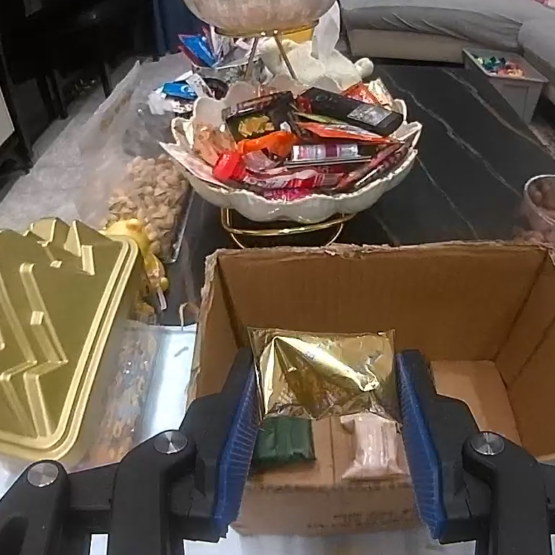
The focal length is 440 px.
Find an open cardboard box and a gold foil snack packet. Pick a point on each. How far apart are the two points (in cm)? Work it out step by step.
Open cardboard box: pixel (554, 322), depth ~ 27.5 cm
Gold foil snack packet: pixel (320, 372), depth ~ 10.7 cm
Gap across the image ~ 16.1 cm
Depth gap = 27.5 - 10.7 = 16.8 cm
Total distance = sqrt(gap across the image**2 + depth gap**2) = sqrt(16.1**2 + 16.8**2) = 23.3 cm
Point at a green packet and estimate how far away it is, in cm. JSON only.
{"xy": [286, 440], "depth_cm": 30.4}
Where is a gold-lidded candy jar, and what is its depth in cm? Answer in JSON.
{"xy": [41, 350], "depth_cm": 23.7}
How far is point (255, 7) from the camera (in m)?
0.395
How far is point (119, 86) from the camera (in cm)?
44.5
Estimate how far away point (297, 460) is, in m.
0.299
